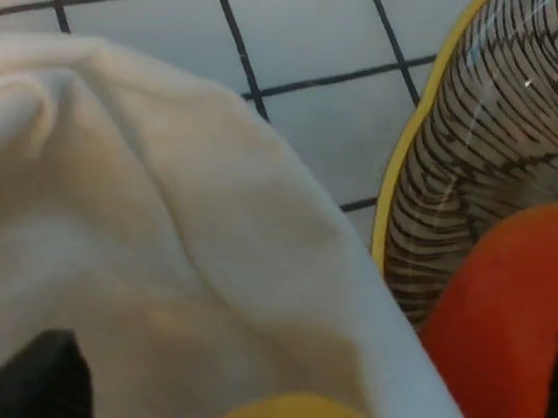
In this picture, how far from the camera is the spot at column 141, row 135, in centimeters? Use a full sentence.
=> The spot at column 141, row 135 sits 24.1 cm from the camera.
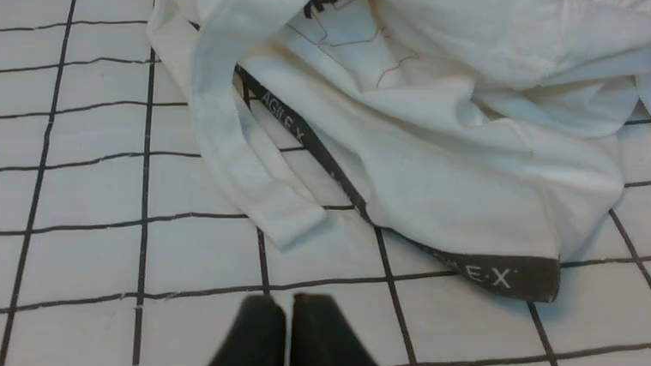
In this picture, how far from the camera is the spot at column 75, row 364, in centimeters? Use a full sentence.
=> The spot at column 75, row 364 sits 27.3 cm from the camera.
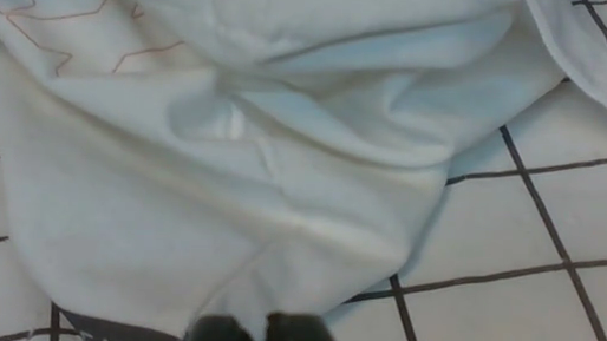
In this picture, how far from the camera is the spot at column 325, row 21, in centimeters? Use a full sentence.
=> The spot at column 325, row 21 sits 31.7 cm from the camera.
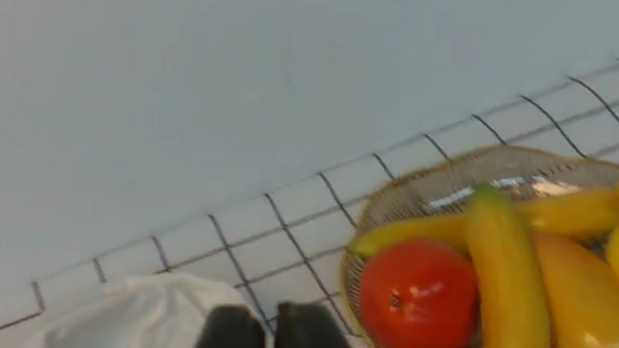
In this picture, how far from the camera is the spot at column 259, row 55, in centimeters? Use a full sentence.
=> The spot at column 259, row 55 sits 69.7 cm from the camera.
